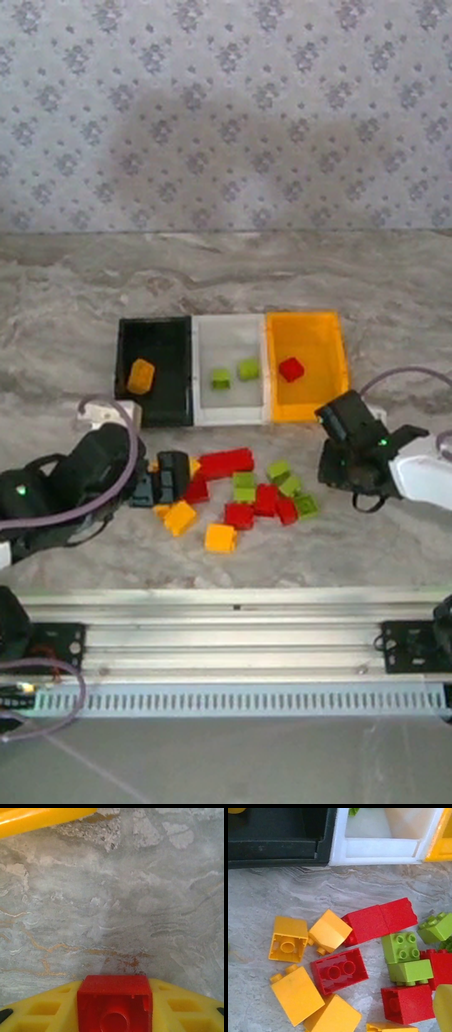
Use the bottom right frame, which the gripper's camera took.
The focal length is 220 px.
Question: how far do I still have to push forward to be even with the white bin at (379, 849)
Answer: About 18.0 cm

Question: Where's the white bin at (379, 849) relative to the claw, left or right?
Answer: Right

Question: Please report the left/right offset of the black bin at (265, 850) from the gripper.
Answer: 5.3 cm left

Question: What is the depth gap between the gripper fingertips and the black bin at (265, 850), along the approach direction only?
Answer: About 14.2 cm

